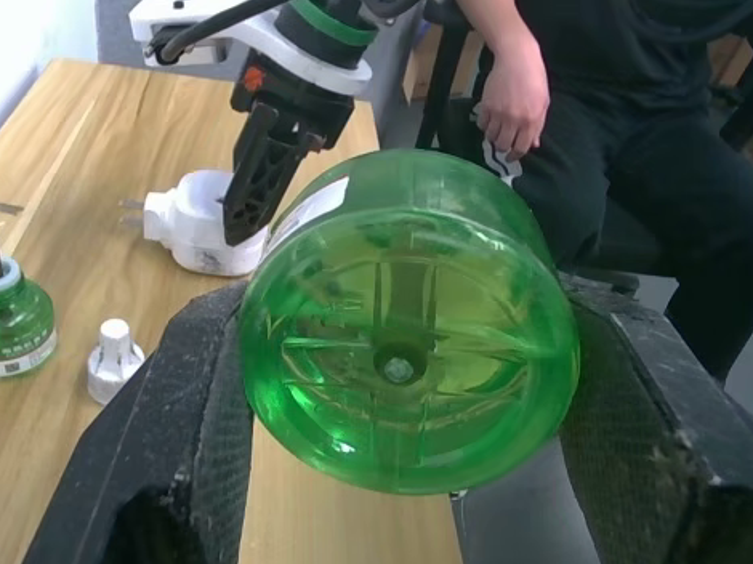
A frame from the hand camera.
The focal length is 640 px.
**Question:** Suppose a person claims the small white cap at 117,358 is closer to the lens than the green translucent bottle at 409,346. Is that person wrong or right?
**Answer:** wrong

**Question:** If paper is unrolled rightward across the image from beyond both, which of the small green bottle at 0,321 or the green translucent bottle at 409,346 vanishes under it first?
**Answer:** the small green bottle

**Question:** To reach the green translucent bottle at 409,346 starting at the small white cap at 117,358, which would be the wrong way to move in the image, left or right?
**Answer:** left

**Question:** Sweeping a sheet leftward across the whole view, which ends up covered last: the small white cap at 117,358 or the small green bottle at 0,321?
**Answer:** the small green bottle

